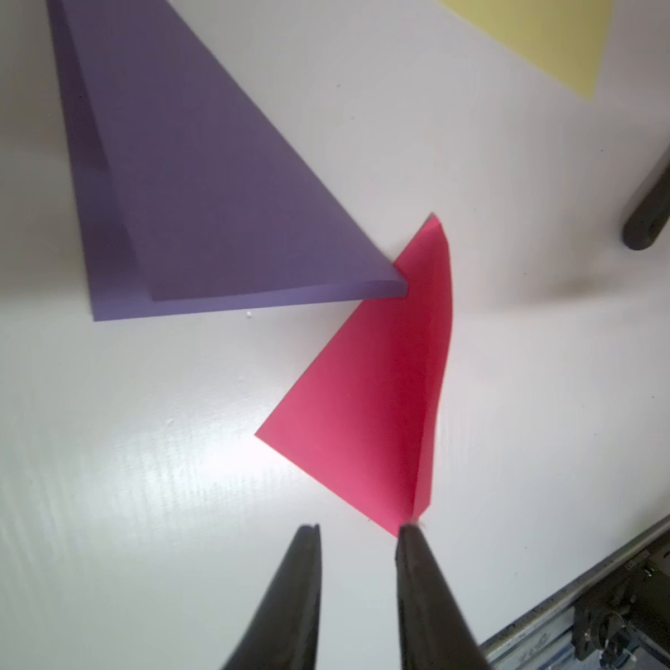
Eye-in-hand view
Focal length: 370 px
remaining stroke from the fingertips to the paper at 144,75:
9.3cm
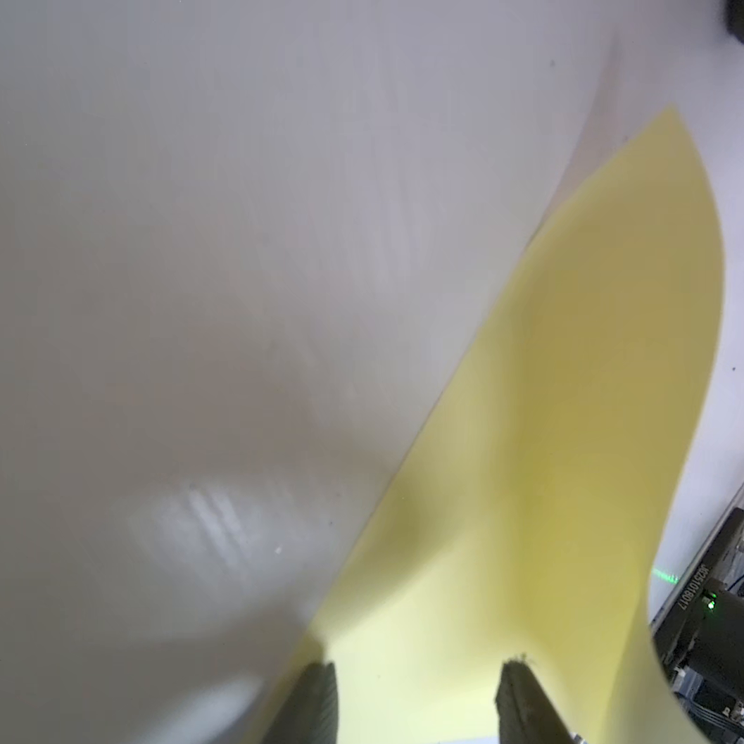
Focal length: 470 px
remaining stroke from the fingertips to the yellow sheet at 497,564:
3.3cm
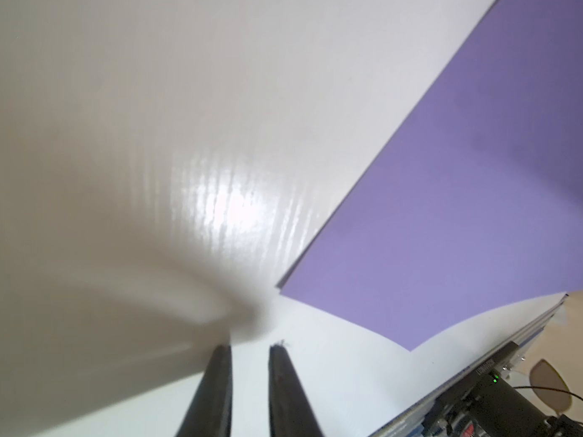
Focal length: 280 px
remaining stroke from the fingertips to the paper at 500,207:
5.7cm
